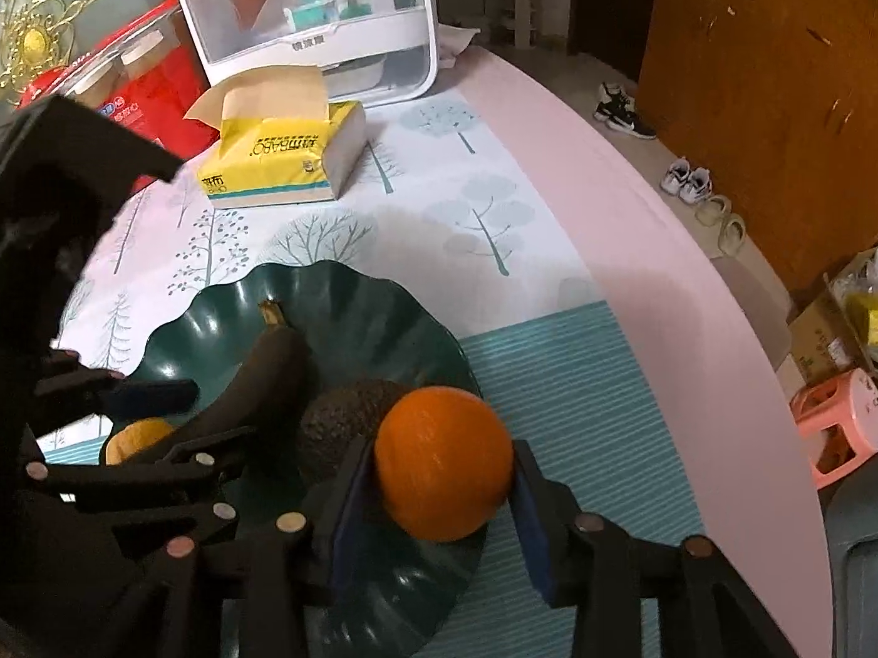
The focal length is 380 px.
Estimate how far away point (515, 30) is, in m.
2.072
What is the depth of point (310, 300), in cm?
21.7
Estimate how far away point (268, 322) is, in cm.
20.2
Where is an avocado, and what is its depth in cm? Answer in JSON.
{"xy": [341, 414], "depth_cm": 13.9}
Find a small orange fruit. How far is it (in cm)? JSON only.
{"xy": [442, 445], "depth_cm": 9.7}
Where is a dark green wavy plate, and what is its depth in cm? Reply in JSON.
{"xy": [362, 327], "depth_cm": 20.8}
